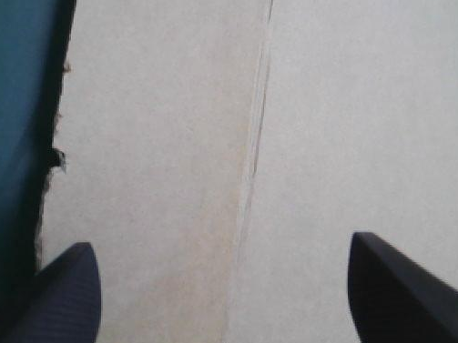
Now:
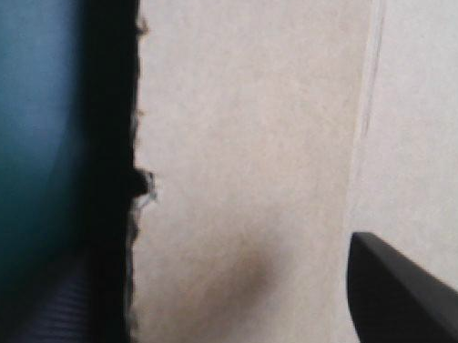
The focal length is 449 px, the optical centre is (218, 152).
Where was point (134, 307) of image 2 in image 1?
[41, 236]
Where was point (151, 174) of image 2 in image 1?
[63, 154]
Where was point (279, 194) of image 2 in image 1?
[166, 195]
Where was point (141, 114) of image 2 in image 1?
[60, 116]
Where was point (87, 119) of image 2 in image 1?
[37, 133]
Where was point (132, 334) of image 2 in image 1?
[38, 255]
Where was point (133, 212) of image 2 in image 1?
[48, 176]
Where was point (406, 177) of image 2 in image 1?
[292, 214]
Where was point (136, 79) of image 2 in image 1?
[59, 95]
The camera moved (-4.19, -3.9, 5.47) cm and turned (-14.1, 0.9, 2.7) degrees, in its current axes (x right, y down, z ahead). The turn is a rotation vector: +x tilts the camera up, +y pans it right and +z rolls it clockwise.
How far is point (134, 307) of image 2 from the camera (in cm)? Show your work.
Same point in image 1: (41, 236)
Lens distortion: small
Without the rotation = (41, 236) rotated by (14.1, -0.9, -2.7) degrees = (37, 133)
Parallax in y = 133 - 307 = -174 px
Pixels from centre = 133 - 152 = -19 px
Depth = (focal length × move down - pixels from centre × move ahead) / parallax = (449 × (-3.9) - (-19) × 5.47) / (-174) = (-1751.1 - (-103.93)) / (-174) = -1647.17 / (-174) = 9.5 cm
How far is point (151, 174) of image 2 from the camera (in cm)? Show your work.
Same point in image 1: (63, 154)
Lens distortion: small
Without the rotation = (63, 154) rotated by (14.1, -0.9, -2.7) degrees = (48, 49)
Parallax in y = 49 - 174 = -125 px
Pixels from centre = 49 - 152 = -103 px
Depth = (focal length × move down - pixels from centre × move ahead) / parallax = (449 × (-3.9) - (-103) × 5.47) / (-125) = (-1751.1 - (-563.41)) / (-125) = -1187.69 / (-125) = 9.5 cm
